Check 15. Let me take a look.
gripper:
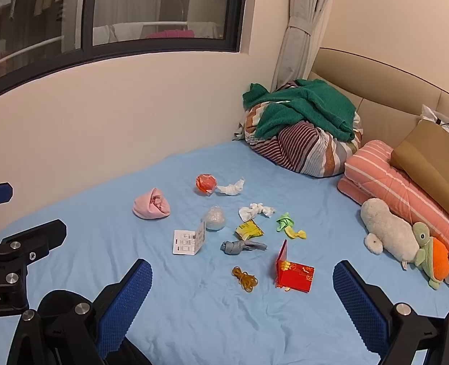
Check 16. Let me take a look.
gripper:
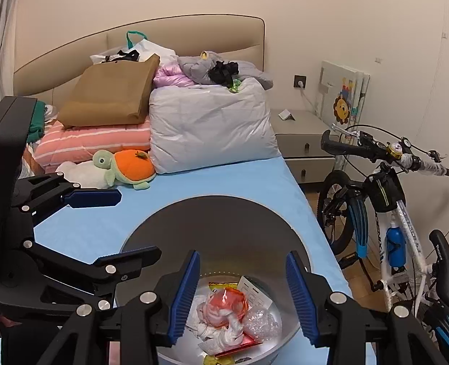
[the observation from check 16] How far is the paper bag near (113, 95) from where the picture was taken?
29.9 in
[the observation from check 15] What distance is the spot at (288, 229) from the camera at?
26.2 in
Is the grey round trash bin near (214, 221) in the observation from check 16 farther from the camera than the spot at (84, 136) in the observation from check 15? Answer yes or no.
No
